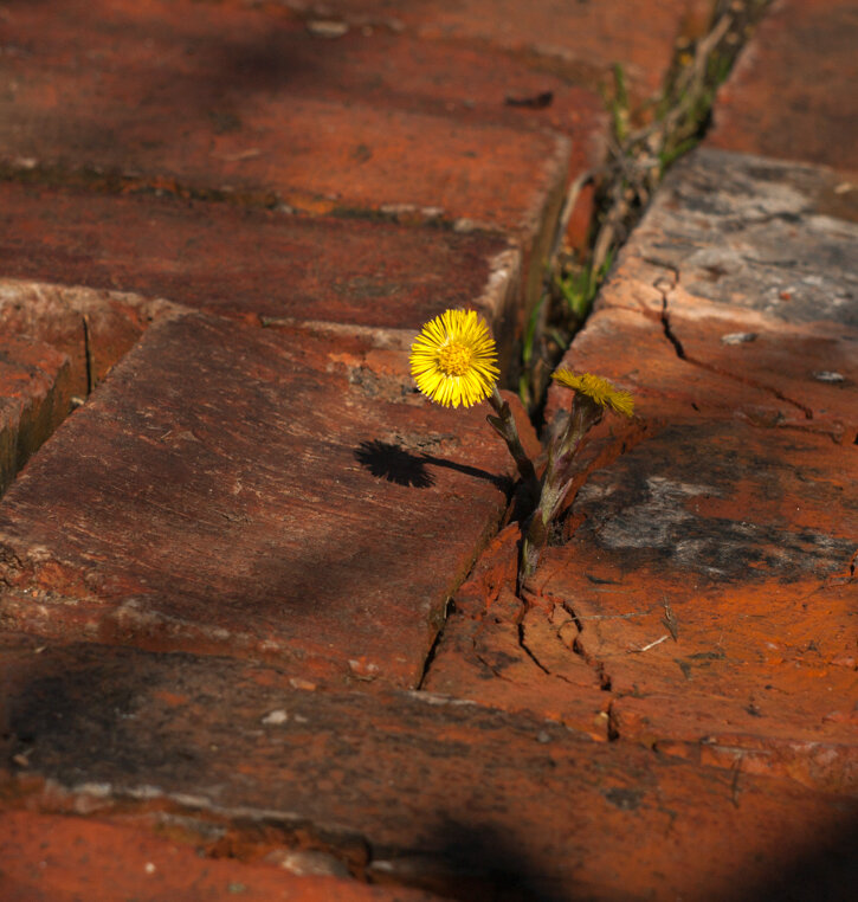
| the flower stem at column 556, row 483 actual length | 4.8 cm |
| the flower stem at column 556, row 483 depth | 39.5 cm |
| the flower stem at column 556, row 483 measured width | 0.7 cm |
